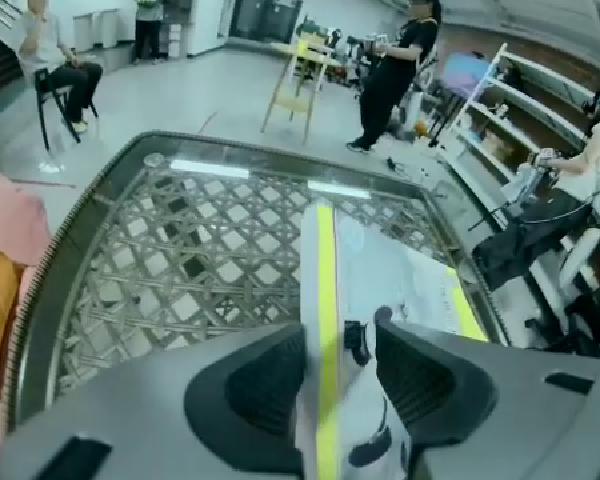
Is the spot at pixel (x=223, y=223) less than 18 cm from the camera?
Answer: No
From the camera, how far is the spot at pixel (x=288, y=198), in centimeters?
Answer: 30.9 cm
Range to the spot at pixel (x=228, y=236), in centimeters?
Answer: 24.9 cm
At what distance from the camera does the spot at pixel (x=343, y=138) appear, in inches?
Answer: 79.6 in
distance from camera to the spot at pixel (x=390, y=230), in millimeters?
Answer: 317 mm
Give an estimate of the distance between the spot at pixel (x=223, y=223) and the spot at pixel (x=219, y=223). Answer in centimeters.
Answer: 0.5 cm
